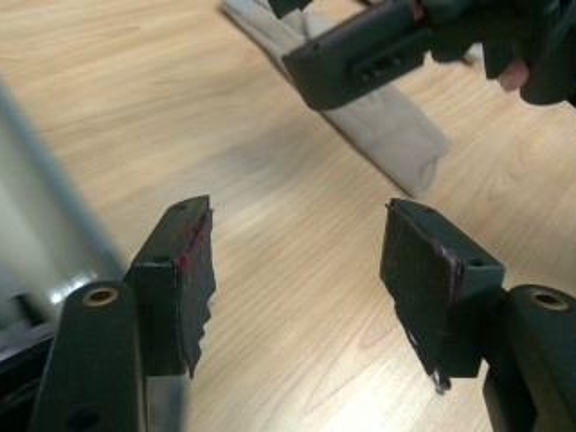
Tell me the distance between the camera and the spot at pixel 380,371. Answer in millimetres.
It's about 225 mm away.

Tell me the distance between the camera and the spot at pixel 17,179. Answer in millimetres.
Somewhere near 191 mm.

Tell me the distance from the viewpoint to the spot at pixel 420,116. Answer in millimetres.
I'd say 351 mm.

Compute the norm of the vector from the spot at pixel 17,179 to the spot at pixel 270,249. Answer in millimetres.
143 mm

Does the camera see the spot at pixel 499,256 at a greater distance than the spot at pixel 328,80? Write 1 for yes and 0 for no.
1

